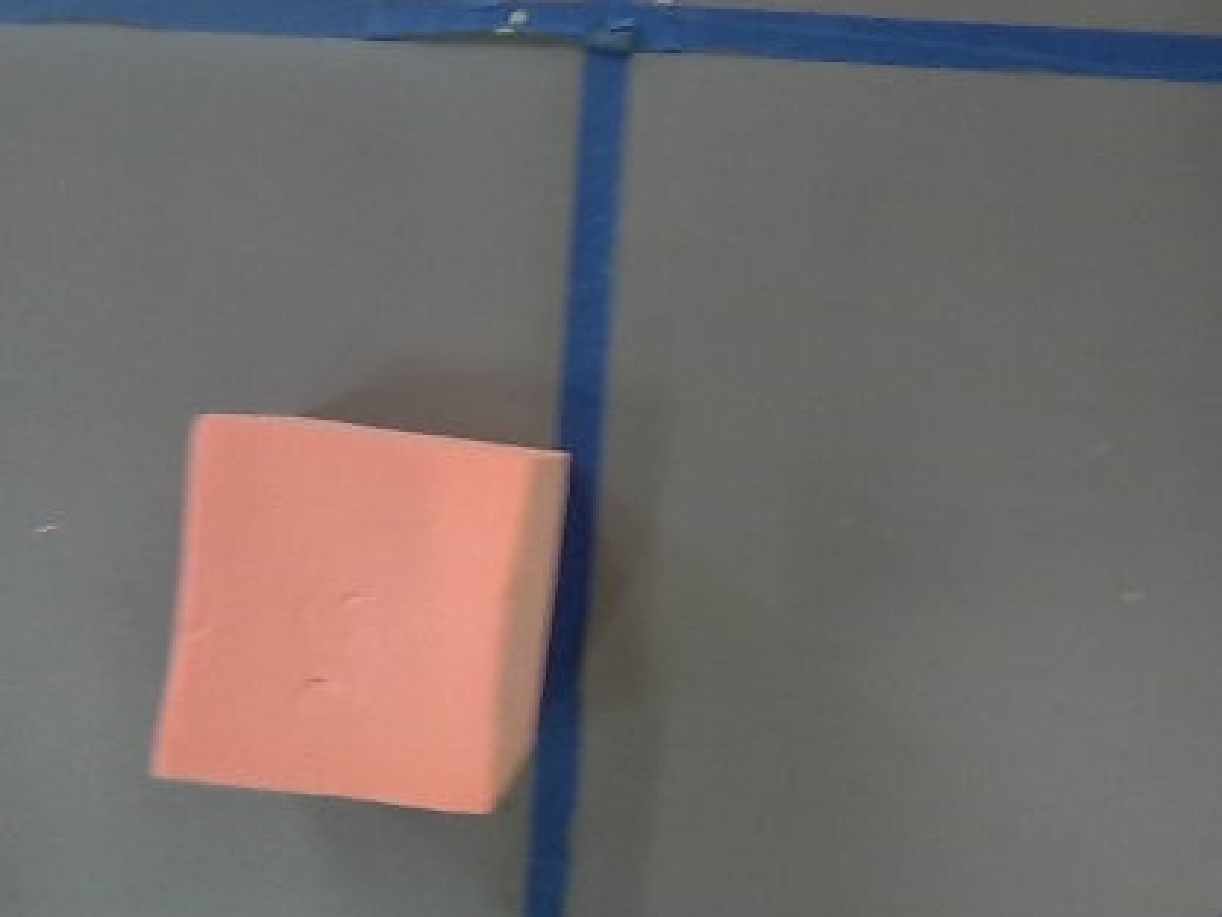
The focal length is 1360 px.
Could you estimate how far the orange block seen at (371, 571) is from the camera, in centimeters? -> ~23.2 cm
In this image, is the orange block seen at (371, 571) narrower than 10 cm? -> yep
